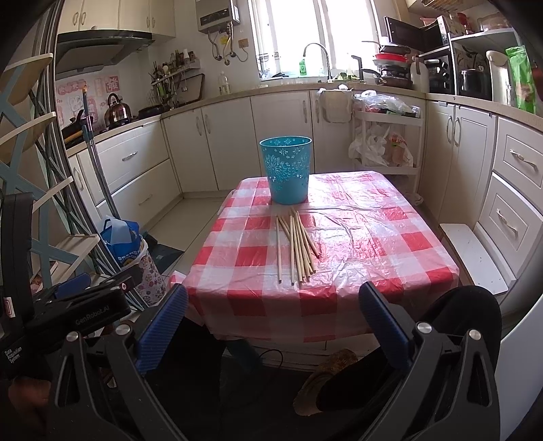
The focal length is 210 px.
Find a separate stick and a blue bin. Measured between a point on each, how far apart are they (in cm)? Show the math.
Separate stick: at (278, 241), depth ~ 41.4 cm
Blue bin: at (285, 155), depth ~ 45.5 cm
Difference in the image plane ~ 19.1 cm
Depth difference = 45.5 - 41.4 = 4.1 cm
Total distance = sqrt(difference in the image plane**2 + depth difference**2) = sqrt(19.1**2 + 4.1**2) = 19.5 cm
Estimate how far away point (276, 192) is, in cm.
53.3
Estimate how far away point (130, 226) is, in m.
0.718
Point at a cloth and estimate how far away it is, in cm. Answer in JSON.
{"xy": [366, 231], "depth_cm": 40.3}
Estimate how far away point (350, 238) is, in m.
0.393
